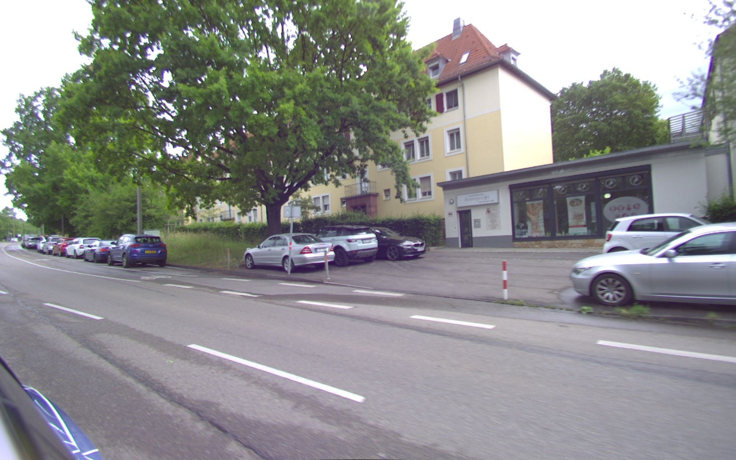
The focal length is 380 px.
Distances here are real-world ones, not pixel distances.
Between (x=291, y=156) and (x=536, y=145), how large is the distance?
18531 millimetres

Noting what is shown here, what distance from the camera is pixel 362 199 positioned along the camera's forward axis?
101 ft

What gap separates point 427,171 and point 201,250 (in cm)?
1632

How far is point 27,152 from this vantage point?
44.2m

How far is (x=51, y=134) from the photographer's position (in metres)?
47.6

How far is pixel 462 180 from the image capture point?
846 inches

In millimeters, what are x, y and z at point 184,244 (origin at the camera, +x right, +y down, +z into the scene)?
(-13350, 1141, 28682)

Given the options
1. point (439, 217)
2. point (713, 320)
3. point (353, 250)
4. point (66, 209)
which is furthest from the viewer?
point (66, 209)

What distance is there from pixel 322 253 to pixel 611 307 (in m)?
9.20

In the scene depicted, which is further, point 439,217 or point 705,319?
point 439,217

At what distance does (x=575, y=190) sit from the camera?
21758 millimetres

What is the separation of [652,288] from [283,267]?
11.1m

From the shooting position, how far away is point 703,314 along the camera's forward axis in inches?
256

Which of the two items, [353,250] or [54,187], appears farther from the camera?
[54,187]

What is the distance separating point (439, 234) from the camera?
22.6 metres

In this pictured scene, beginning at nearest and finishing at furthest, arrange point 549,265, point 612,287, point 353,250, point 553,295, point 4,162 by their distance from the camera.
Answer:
1. point 612,287
2. point 553,295
3. point 549,265
4. point 353,250
5. point 4,162

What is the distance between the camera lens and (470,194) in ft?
71.4

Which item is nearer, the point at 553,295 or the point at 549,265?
the point at 553,295

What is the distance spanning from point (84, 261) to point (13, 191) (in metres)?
35.3

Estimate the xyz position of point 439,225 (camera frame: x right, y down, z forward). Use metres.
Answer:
(4.54, -0.18, 22.52)

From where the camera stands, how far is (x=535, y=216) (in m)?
19.7

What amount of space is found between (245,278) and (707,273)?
43.3 ft

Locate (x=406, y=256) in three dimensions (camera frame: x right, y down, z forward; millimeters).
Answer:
(1903, 1140, 16308)
